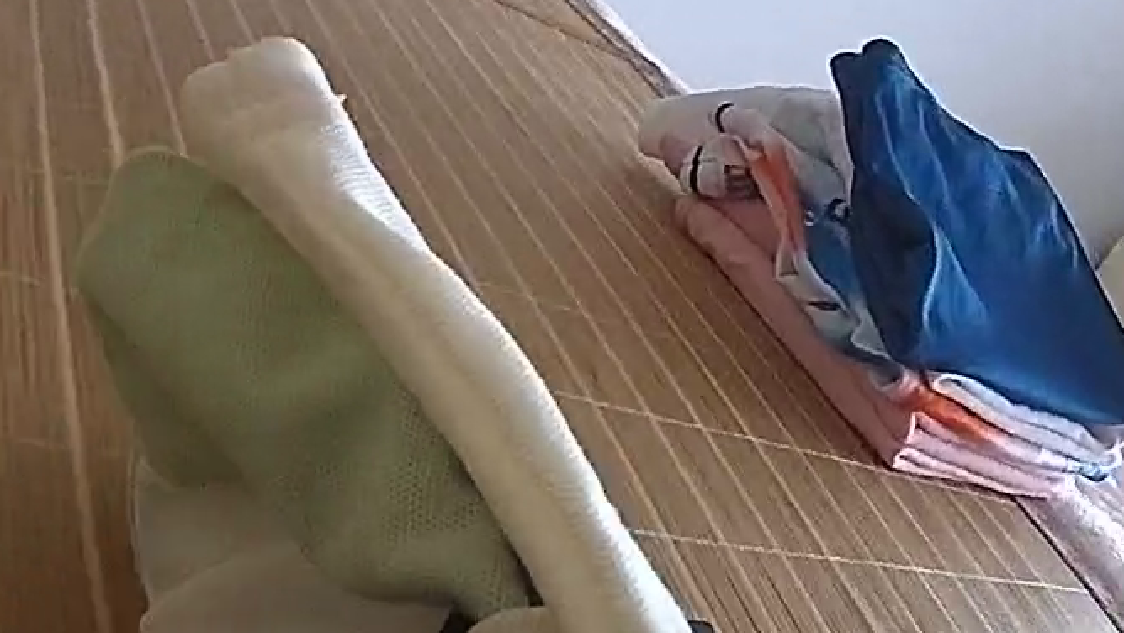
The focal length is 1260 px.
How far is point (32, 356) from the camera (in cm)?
31.2
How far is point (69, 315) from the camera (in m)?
0.334
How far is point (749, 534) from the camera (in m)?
0.451
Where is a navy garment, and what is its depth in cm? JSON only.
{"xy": [934, 229], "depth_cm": 53.7}
